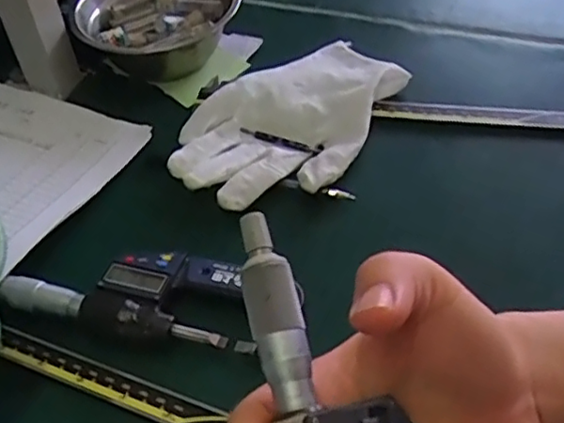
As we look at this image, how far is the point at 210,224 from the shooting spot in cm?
38.6

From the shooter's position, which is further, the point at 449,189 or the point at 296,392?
the point at 449,189

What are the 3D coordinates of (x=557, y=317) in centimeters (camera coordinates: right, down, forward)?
(11.4, 4.4, 26.5)

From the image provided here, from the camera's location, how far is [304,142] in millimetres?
424

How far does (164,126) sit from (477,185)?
21.2 cm

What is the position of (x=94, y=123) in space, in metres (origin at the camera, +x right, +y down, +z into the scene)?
(-0.134, -0.063, 0.450)

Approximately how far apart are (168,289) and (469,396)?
0.571 ft

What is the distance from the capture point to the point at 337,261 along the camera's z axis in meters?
0.388

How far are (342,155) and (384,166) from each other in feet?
0.094

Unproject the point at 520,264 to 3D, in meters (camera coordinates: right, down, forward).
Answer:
(0.135, 0.030, 0.363)

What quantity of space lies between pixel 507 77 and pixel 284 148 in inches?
6.96

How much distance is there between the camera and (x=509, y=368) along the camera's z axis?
23.8 cm

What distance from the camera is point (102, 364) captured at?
0.324 m

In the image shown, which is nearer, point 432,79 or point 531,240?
point 531,240

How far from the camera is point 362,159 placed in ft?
1.357

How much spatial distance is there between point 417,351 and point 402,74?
10.57 inches

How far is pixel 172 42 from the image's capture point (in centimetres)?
45.7

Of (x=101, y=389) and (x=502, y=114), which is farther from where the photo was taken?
(x=502, y=114)

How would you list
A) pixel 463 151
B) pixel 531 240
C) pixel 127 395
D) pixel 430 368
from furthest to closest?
pixel 463 151, pixel 531 240, pixel 127 395, pixel 430 368

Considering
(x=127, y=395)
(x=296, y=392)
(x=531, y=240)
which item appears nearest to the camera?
(x=296, y=392)

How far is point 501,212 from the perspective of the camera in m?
0.384

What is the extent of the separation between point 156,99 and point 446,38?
9.12 inches

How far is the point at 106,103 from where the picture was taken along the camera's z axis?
1.527ft
